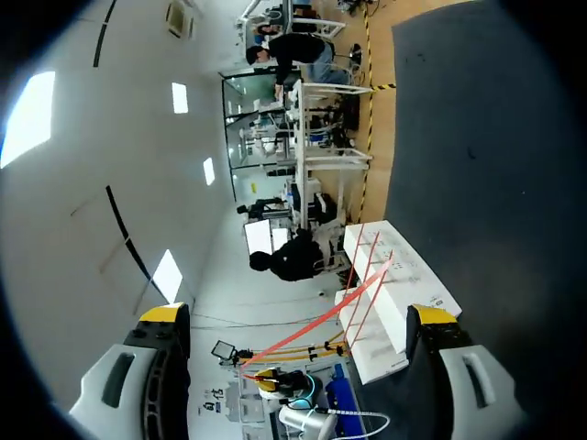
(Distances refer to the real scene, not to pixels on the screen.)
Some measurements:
Q1. Distance between pixel (410, 104) and pixel (282, 317) please
A1. Approx. 295 centimetres.

Q2. Which is nearer in depth, pixel (282, 317) or pixel (410, 104)?
A2. Pixel (410, 104).

Q3. Is pixel (312, 357) at less than 400 centimetres from the camera?
A3. Yes.

Q4. pixel (225, 336) further from lens than pixel (322, 193)
A4. No.

Q5. How far away does pixel (213, 329) sit from the point where this was shot?
A5. Approx. 244 centimetres.

Q6. Does pixel (344, 141) lie beyond 100 centimetres of the camera?
A6. Yes.

Q7. Determine the distance from pixel (213, 329) to pixel (344, 141).
A7. Approx. 334 centimetres.

